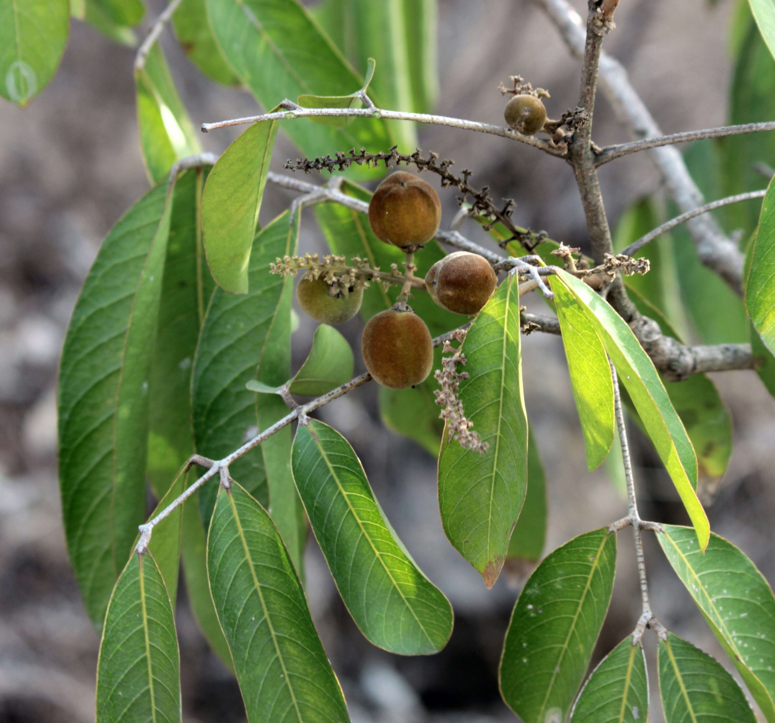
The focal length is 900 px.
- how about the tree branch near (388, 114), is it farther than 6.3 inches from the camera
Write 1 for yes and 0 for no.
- 1
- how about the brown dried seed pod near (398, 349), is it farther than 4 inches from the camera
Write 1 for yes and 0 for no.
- 1
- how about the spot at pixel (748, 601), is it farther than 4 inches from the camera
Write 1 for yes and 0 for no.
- 1
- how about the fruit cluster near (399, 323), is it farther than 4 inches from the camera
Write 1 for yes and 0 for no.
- 1
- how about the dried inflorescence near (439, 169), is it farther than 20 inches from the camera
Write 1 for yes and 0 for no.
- 0
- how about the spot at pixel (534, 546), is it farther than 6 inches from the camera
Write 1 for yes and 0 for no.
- 1
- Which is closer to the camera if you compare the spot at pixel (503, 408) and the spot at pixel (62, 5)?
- The spot at pixel (503, 408).
